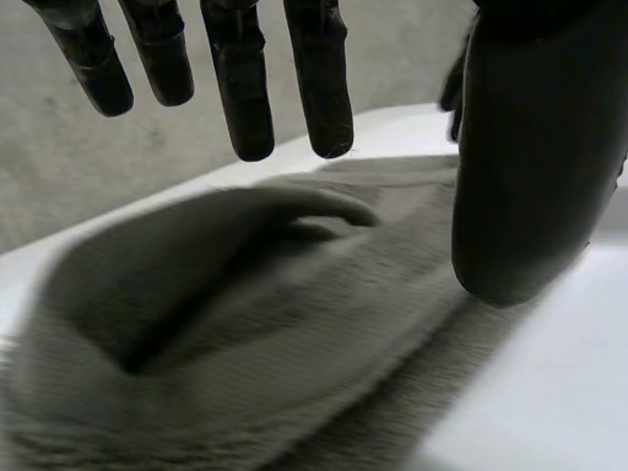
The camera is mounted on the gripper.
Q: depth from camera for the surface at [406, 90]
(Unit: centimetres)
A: 101.8 cm
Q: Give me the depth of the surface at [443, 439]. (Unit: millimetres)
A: 148 mm
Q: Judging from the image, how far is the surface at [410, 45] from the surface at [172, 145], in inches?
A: 22.8 in
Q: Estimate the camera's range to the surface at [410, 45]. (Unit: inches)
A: 39.7 in
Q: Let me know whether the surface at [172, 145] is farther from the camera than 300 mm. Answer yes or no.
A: yes
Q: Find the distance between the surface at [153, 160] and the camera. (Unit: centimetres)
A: 67.7 cm
